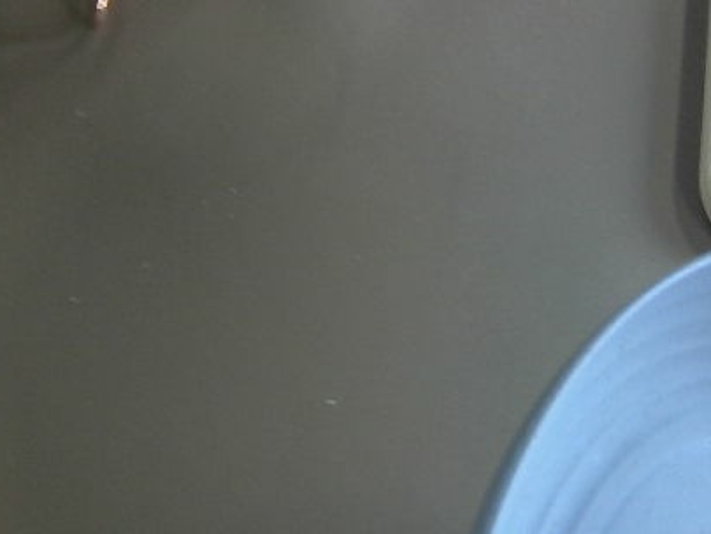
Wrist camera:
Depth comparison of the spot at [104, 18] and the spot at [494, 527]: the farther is the spot at [104, 18].
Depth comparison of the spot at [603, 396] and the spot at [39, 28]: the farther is the spot at [39, 28].
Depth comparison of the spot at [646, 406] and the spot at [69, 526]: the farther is the spot at [69, 526].
